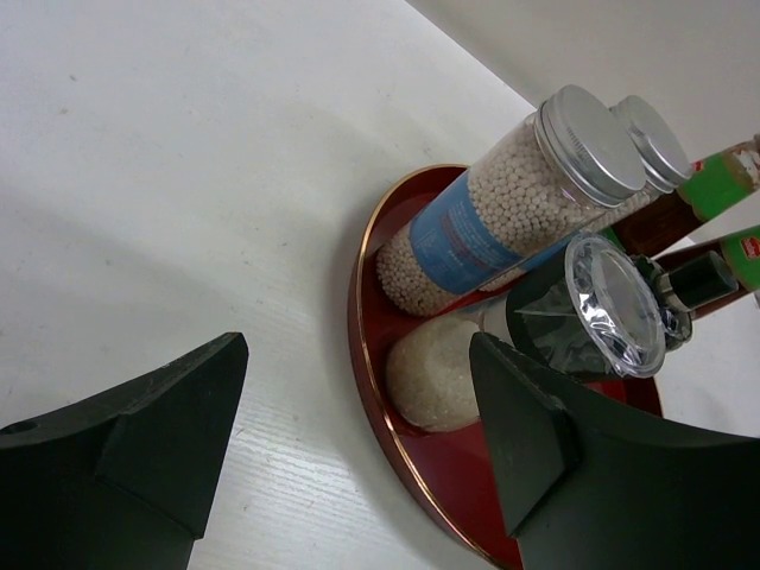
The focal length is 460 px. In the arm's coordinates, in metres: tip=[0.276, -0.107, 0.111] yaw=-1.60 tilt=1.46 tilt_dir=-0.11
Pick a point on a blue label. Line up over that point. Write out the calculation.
Blue label: pixel (475, 233)
Spot straight below the gripper: (243, 417)
Offset right in the image ~ 0.075 m
Offset up in the image ~ 0.083 m
Image right, in the arm's axes = (cos(yaw), sin(yaw)) = (cos(-1.60), sin(-1.60)) = (-0.029, -1.000)
Image up, in the arm's axes = (-sin(yaw), cos(yaw)) = (1.000, -0.029)
Move = offset right * image right + offset up * image up = 0.075 * (-0.029, -1.000) + 0.083 * (1.000, -0.029) = (0.081, -0.077) m
New position = tip + move = (0.276, -0.107) + (0.081, -0.077) = (0.357, -0.184) m
Length of the move = sqrt(0.081**2 + (-0.077)**2) = 0.112 m
Lined up before the move (within 0.02 m)? 0.112 >= 0.02, so no
